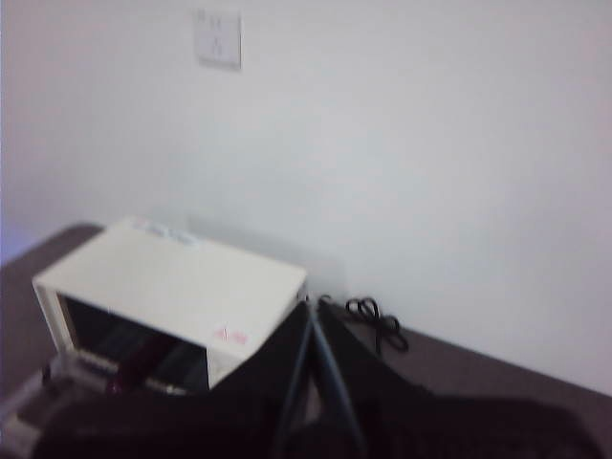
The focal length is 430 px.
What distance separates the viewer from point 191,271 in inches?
26.89

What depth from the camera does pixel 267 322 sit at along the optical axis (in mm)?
603

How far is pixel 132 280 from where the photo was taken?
25.65 inches

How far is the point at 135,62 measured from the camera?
0.803 meters

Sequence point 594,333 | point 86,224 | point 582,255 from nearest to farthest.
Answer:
point 582,255
point 594,333
point 86,224

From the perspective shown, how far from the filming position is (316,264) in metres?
0.899

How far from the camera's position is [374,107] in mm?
694

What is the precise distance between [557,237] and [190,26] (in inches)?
27.50

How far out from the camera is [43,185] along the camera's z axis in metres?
1.070

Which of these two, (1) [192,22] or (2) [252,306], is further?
(1) [192,22]

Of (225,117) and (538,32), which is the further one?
(225,117)

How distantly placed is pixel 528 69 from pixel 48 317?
80.7 cm

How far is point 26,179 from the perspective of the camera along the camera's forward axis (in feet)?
3.545

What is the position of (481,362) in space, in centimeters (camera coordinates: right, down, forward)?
(32.8, 26.5, 84.8)

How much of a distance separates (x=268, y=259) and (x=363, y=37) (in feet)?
1.247

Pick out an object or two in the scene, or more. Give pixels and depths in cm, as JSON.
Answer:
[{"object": "oven", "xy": [173, 277], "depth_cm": 66.6}, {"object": "eggplant", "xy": [135, 367], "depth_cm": 62.6}]

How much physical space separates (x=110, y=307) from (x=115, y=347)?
4.77 inches

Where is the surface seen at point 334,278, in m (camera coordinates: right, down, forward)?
(0.043, 0.107, 0.903)
